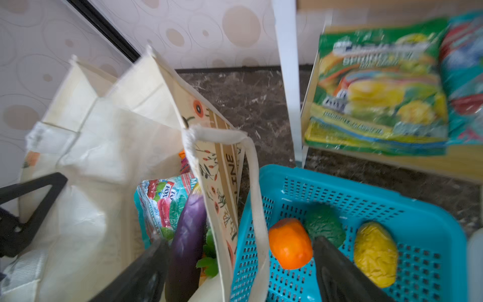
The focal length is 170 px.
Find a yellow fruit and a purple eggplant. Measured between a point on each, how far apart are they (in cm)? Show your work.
Yellow fruit: pixel (374, 246), depth ≈ 25.4 cm
Purple eggplant: pixel (187, 244), depth ≈ 22.9 cm
Offset in the image plane ≈ 27.7 cm
Depth offset = 25.4 − 22.9 = 2.5 cm
Total distance = √(offset in the image plane² + depth offset²) = √(27.7² + 2.5²) = 27.8 cm
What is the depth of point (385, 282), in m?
0.239
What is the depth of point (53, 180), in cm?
21.6
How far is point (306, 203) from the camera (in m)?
0.342
